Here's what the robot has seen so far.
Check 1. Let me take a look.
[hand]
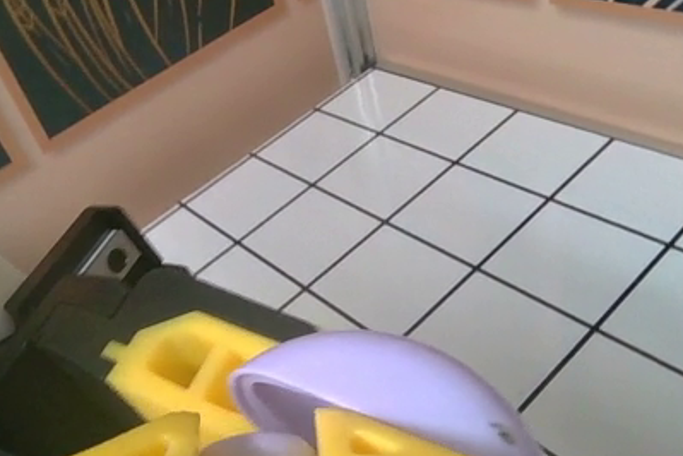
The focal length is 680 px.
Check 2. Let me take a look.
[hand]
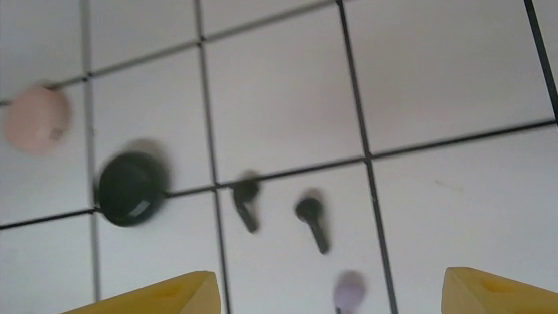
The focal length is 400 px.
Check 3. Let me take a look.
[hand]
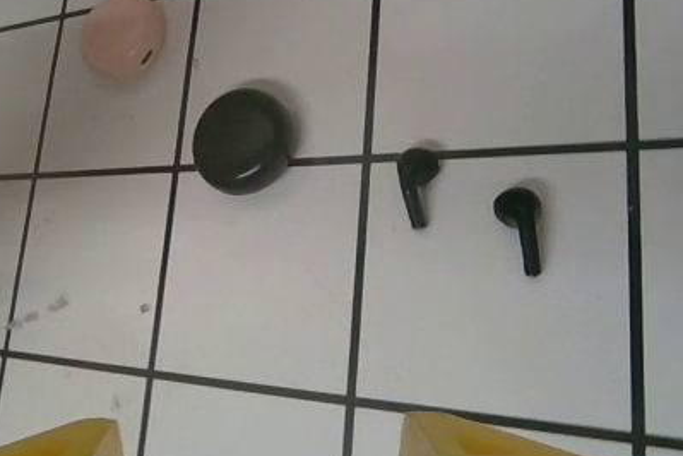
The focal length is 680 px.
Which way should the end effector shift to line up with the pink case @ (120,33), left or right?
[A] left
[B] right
A
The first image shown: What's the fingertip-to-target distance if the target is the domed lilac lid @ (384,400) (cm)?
1.8 cm.
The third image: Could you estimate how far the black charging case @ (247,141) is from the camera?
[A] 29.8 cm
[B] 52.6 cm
A
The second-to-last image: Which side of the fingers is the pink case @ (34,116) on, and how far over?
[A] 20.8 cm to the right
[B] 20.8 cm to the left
B
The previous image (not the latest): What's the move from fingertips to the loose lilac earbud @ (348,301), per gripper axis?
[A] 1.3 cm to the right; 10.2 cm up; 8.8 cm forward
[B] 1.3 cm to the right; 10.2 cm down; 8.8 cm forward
B
